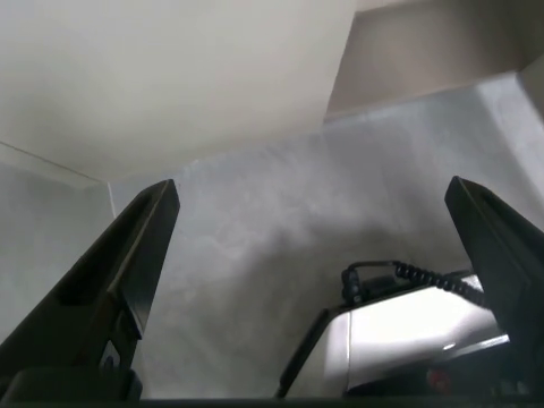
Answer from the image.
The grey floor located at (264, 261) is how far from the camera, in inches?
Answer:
29.1 in
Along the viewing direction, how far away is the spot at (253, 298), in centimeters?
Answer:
72.8 cm
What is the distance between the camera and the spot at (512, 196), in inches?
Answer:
29.1 in
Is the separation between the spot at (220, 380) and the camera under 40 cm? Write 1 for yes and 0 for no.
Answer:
0
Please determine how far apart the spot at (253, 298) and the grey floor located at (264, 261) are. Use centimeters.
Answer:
7.6 cm
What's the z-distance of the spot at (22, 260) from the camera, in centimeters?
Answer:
46.6 cm
